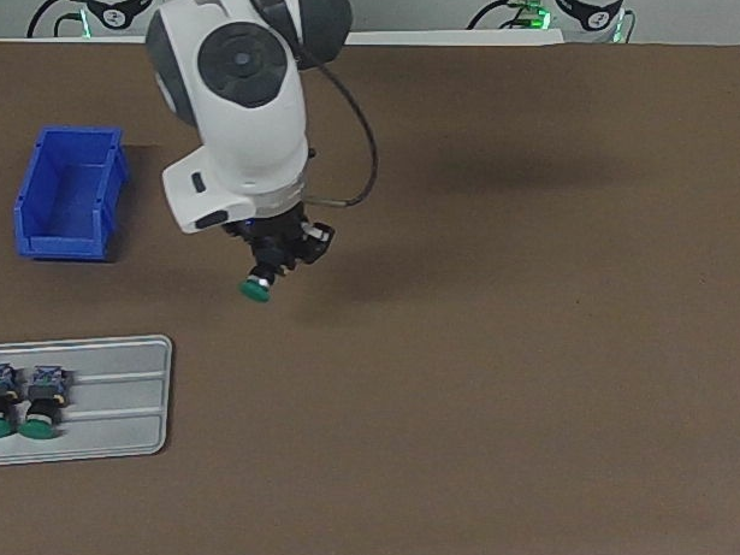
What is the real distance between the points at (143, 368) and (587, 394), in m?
0.543
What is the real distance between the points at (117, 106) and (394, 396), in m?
0.621
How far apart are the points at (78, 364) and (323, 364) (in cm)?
29.9
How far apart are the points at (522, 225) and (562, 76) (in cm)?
30.5
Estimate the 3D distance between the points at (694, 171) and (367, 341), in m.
0.560
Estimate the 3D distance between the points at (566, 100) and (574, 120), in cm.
4.4
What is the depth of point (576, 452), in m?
0.861
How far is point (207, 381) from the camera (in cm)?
90.2
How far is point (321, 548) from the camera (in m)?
0.793
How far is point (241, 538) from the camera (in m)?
0.800
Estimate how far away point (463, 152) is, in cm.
111.3
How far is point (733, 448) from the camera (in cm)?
86.1
